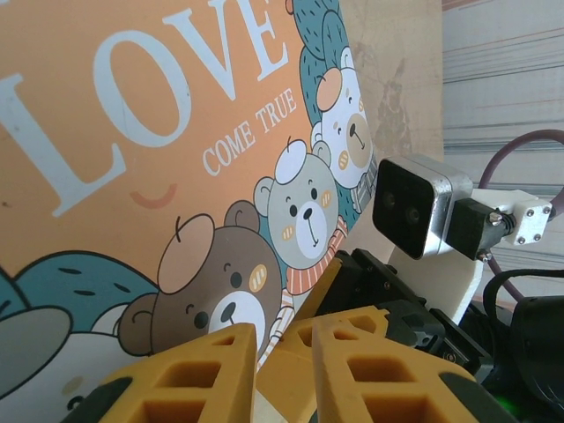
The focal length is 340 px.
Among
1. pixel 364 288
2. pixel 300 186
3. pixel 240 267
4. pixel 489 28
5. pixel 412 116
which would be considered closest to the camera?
pixel 240 267

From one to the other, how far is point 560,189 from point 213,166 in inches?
23.99

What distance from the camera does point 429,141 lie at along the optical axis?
46.9cm

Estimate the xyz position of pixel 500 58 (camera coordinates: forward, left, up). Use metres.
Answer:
(0.502, -0.329, 0.223)

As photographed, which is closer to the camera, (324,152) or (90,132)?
(90,132)

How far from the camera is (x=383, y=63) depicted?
339mm

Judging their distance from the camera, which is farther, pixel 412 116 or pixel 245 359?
pixel 412 116

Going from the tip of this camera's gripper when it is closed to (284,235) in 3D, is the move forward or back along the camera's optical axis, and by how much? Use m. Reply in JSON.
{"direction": "forward", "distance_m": 0.026}

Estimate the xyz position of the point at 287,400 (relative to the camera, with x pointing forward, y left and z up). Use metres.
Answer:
(0.127, -0.003, -0.071)

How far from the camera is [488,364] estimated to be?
14.6cm

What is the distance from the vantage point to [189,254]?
0.09m

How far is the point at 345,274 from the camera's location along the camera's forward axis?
188mm

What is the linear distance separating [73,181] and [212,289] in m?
0.04

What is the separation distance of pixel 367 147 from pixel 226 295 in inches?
4.08

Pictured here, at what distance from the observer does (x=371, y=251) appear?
35.2cm

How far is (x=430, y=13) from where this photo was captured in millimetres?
434

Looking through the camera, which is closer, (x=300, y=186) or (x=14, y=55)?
(x=14, y=55)

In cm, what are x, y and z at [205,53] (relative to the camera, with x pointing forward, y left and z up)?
(8.6, 1.8, 3.9)

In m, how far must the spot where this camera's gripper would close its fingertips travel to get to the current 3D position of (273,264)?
0.03

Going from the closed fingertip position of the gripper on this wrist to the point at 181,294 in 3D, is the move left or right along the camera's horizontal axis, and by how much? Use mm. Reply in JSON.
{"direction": "left", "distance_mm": 25}

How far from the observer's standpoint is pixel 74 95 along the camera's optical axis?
63mm

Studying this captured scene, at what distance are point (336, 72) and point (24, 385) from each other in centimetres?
13.5

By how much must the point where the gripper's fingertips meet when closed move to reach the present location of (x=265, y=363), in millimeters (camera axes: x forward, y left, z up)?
(38, 6, -25)

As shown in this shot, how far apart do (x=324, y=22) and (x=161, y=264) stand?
10.7cm

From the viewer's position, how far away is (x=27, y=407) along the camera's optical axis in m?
0.06

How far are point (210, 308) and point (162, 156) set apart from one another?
43mm

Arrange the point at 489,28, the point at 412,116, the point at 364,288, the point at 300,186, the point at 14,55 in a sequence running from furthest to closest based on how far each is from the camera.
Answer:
the point at 489,28, the point at 412,116, the point at 364,288, the point at 300,186, the point at 14,55
